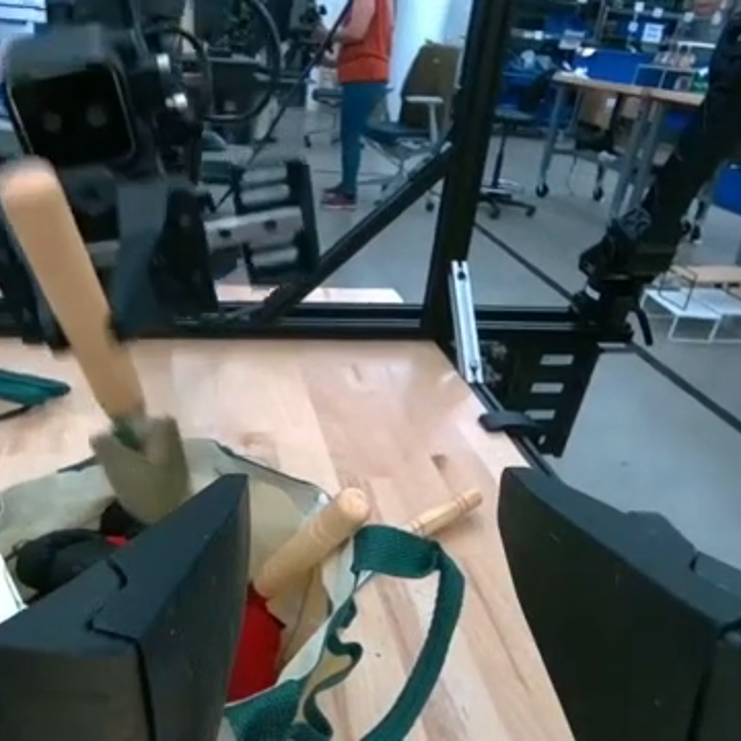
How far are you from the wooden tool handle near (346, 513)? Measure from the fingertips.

0.18 m

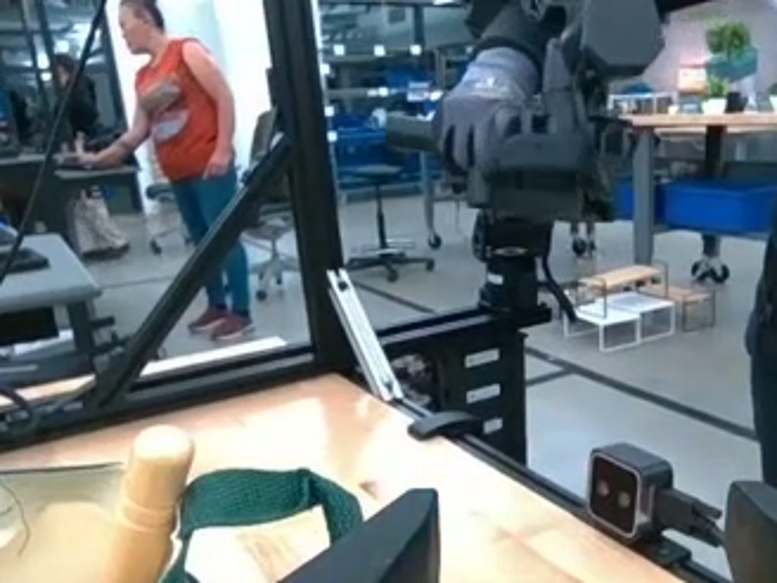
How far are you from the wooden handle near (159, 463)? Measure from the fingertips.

0.16 m

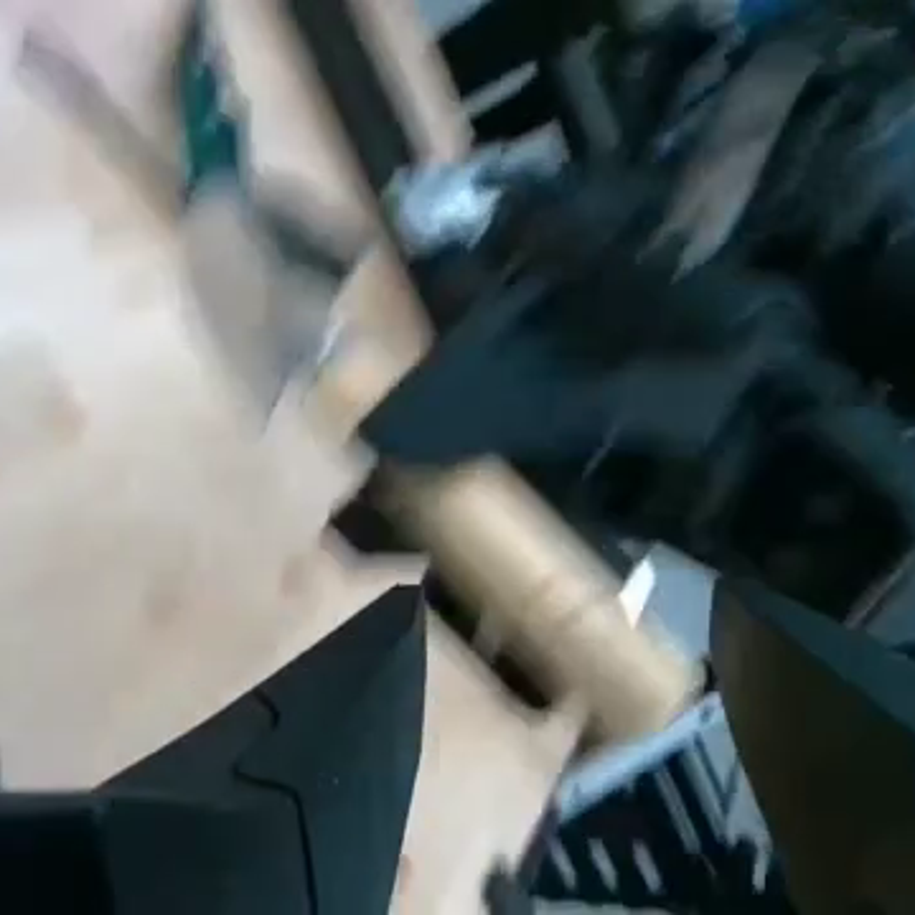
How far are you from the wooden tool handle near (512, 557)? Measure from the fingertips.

0.04 m

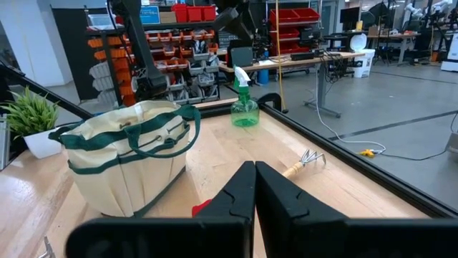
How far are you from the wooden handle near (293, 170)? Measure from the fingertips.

0.34 m

